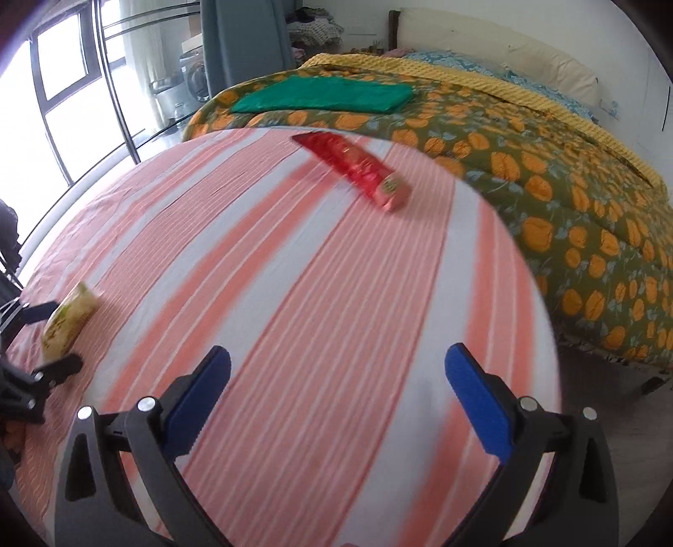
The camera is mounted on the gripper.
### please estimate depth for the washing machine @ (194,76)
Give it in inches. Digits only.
61.6

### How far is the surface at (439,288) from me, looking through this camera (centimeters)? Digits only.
16.3

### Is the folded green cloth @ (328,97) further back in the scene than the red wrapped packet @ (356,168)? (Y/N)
Y.

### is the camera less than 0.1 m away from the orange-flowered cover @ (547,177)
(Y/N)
N.

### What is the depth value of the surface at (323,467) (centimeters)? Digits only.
10.0

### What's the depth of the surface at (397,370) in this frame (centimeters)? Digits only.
13.1

